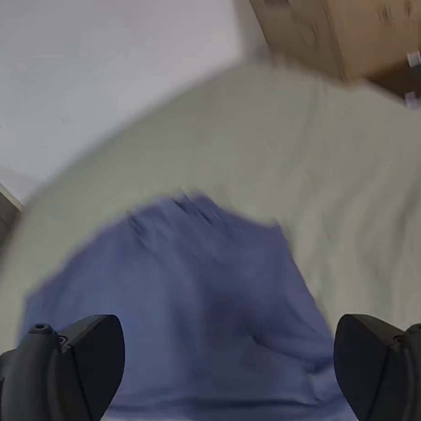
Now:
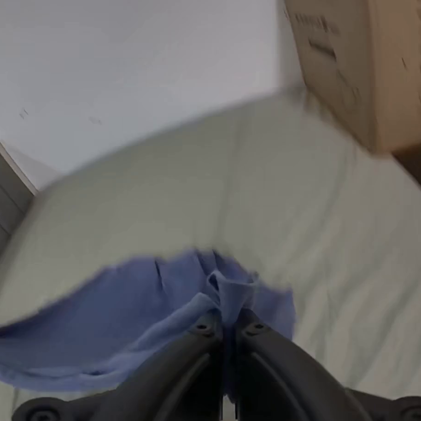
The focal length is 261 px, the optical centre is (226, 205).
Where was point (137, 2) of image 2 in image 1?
out of view
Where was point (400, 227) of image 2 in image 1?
[387, 136]
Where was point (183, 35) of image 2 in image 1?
[139, 19]
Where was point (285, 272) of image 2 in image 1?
[270, 202]
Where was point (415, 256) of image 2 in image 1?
[411, 159]
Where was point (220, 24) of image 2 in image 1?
[174, 2]
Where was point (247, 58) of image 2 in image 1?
[206, 30]
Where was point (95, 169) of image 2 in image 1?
[73, 168]
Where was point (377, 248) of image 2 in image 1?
[366, 158]
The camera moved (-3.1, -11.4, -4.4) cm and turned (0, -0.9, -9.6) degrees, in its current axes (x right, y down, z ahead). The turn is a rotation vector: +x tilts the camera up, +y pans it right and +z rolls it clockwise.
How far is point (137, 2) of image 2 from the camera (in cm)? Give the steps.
In image 1: out of view, so can't triangulate
Depth ≈ 75.1 cm
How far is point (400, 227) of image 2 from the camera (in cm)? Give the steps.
In image 1: (387, 136)
Lens distortion: too large to triangulate
Depth ≈ 43.2 cm
